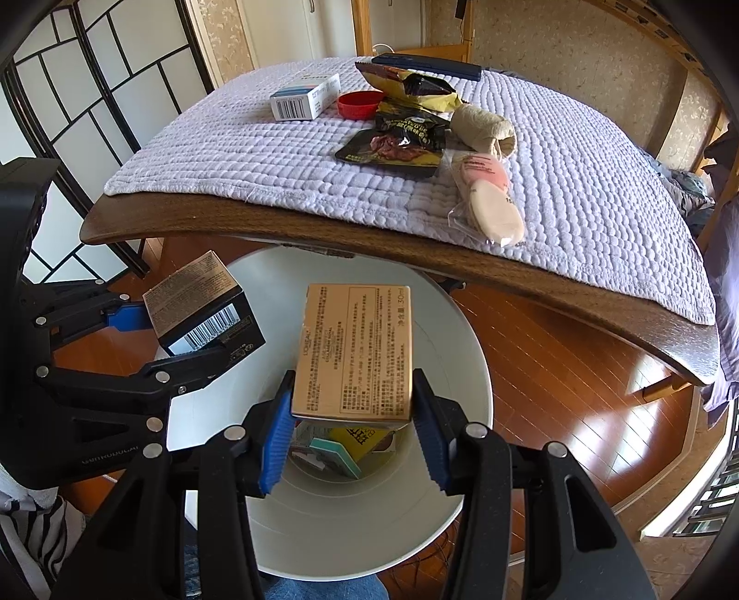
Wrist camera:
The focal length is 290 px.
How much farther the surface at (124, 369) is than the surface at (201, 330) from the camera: 89.9 centimetres.
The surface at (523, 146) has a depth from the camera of 17.6 centimetres.
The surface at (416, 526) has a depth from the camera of 15.3 centimetres.
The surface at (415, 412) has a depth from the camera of 10.0 centimetres.
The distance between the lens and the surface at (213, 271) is 14.4 centimetres.
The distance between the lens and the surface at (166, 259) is 126.3 centimetres.
